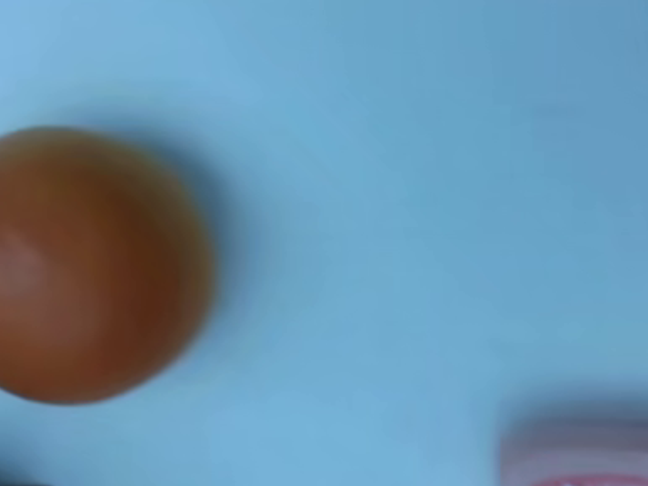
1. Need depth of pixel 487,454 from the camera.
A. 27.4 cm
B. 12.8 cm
A
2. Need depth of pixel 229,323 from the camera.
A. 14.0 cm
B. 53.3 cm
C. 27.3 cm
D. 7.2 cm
C
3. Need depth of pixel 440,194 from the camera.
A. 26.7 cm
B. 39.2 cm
A
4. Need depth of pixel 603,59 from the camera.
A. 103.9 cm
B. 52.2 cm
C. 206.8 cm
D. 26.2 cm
D
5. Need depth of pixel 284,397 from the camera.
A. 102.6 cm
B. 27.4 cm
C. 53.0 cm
B
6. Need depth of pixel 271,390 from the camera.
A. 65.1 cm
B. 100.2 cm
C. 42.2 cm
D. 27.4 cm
D
